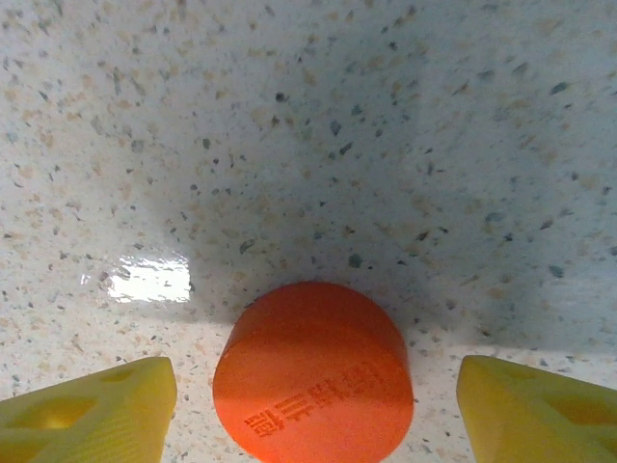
Prompt: Please tell me the depth of the orange cap as seen from the camera. No need to be exact.
Response: 90 mm from the camera.

